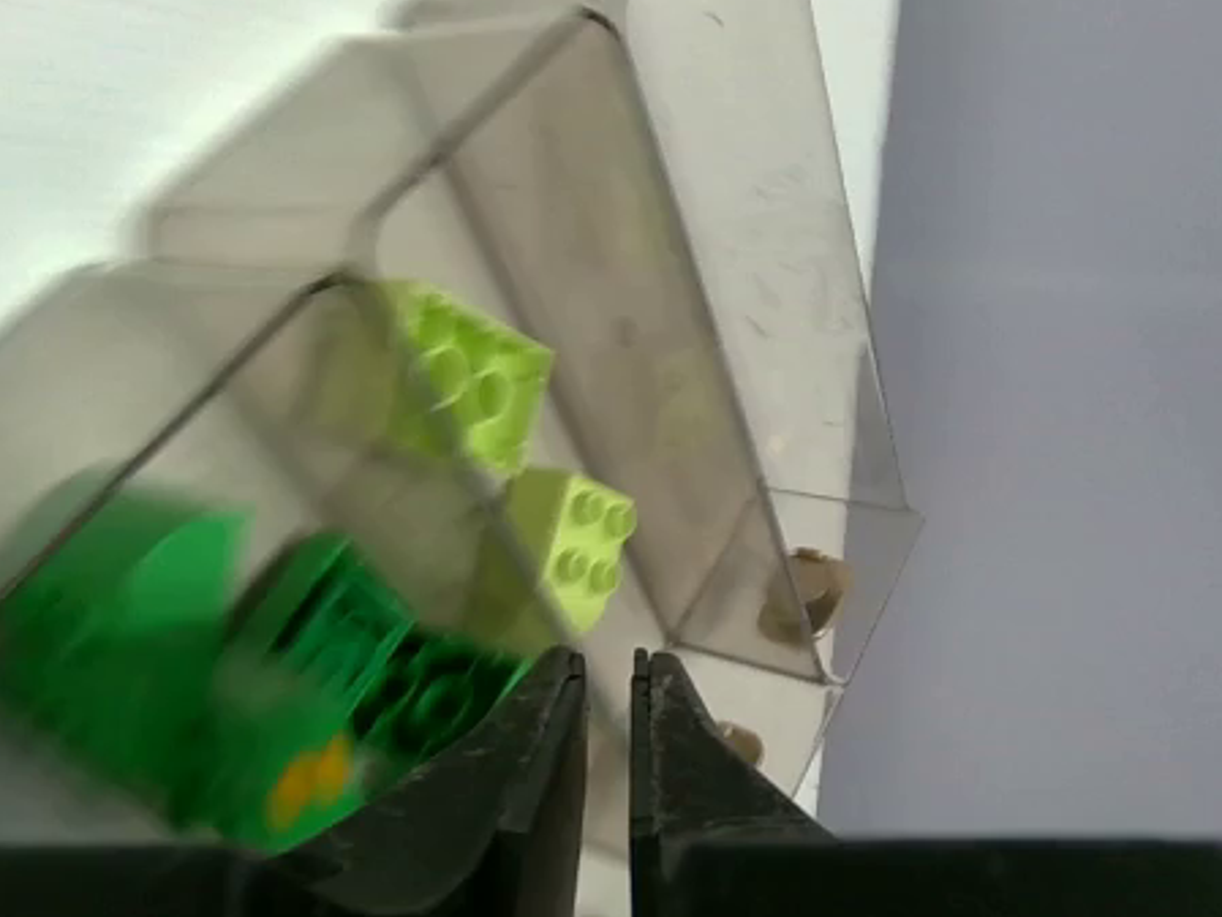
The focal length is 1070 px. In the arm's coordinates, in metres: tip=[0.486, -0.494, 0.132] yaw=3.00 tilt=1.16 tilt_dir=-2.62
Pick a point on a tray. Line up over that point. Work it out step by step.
Tray: pixel (725, 219)
Where the gripper would land: (139, 570)
Error right in the image ~ 0.176 m
Error up in the image ~ 0.065 m
Image right, in the arm's axes = (cos(yaw), sin(yaw)) = (cos(3.00), sin(3.00)) = (-0.990, 0.141)
Image up, in the arm's axes = (-sin(yaw), cos(yaw)) = (-0.141, -0.990)
Move = error right * image right + error up * image up = 0.176 * (-0.990, 0.141) + 0.065 * (-0.141, -0.990) = (-0.183, -0.040) m
New position = tip + move = (0.486, -0.494) + (-0.183, -0.040) = (0.303, -0.534) m
Distance to move = sqrt((-0.183)**2 + (-0.040)**2) = 0.187 m
Lined up already (within 0.02 m)? 0.187 >= 0.02, so no
